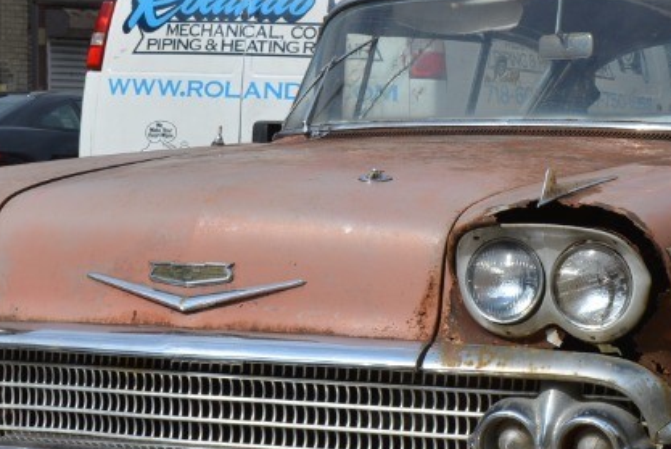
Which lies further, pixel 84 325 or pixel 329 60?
pixel 329 60

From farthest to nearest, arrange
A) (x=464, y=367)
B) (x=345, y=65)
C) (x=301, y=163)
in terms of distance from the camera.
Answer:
(x=345, y=65), (x=301, y=163), (x=464, y=367)

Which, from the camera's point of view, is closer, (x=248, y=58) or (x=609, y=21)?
(x=609, y=21)

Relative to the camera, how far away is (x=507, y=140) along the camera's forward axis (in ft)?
16.8

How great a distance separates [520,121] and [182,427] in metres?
1.48

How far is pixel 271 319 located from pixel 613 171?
2.71 feet

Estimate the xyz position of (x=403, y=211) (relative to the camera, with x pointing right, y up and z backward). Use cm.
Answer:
(14, 3, -424)

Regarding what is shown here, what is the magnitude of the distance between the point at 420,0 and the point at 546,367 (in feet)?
7.56

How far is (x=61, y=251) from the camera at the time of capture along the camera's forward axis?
4519 mm

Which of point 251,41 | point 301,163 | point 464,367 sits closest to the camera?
point 464,367

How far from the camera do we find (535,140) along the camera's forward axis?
201 inches

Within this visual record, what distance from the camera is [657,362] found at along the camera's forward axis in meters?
3.94

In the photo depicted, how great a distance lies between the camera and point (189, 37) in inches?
430

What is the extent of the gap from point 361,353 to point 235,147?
1.79m

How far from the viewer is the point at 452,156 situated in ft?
15.8

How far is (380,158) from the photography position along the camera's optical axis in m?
4.92

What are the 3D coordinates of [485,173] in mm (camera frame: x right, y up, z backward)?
(335, 116, -4500)

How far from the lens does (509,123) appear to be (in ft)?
17.5

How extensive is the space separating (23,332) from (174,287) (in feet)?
1.21

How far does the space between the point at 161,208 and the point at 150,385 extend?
405 millimetres

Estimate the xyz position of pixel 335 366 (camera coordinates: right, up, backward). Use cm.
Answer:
(0, -29, -409)

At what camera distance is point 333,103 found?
590 centimetres

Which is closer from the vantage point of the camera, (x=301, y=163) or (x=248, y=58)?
(x=301, y=163)
